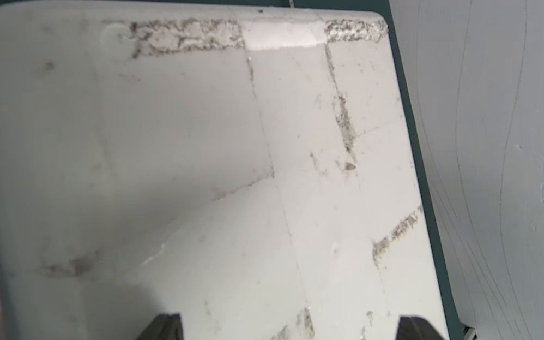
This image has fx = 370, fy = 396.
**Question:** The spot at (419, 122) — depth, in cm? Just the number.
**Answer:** 73

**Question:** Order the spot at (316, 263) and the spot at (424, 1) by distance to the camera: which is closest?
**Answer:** spot at (316, 263)

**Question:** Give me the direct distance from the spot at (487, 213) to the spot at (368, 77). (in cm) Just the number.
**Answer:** 63

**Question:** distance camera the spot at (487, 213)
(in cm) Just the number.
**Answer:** 68

